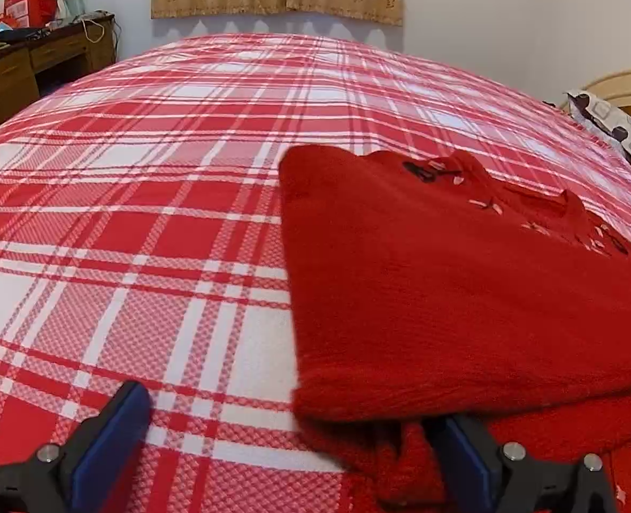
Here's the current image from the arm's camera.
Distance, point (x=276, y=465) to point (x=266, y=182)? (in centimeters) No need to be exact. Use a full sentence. The straight-line distance between point (x=276, y=465) and point (x=266, y=182) is 16 cm.
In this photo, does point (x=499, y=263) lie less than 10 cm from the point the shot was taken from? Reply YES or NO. NO
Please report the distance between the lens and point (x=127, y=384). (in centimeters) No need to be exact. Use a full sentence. The picture puts point (x=127, y=384) at a depth of 9 cm.
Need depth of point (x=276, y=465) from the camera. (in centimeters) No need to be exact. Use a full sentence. From where the picture was taken, point (x=276, y=465) is about 8 cm away.
